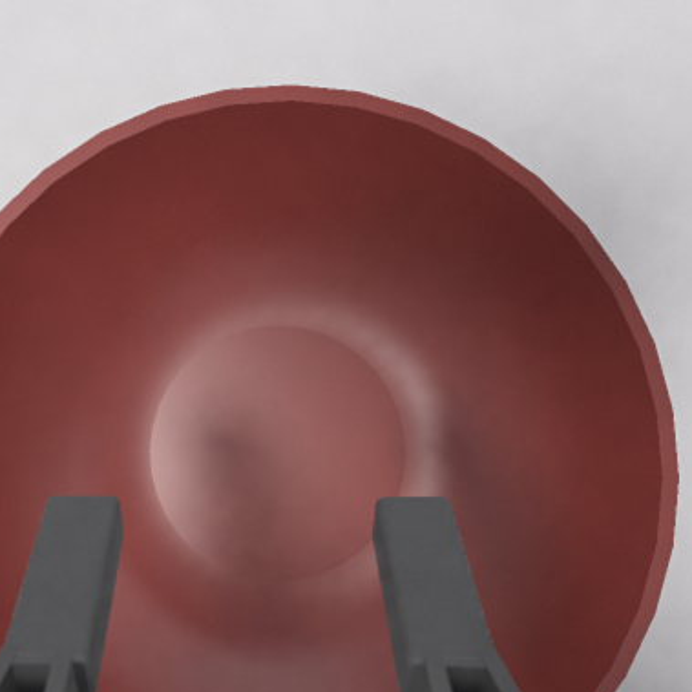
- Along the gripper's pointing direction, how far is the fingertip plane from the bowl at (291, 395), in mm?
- 71 mm
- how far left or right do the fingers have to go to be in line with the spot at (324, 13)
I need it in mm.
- right: 18 mm
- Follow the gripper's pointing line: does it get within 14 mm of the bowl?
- no
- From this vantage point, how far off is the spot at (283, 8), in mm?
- 195 mm
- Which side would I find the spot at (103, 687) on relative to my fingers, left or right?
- left
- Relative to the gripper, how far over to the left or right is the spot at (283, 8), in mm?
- right: 8 mm
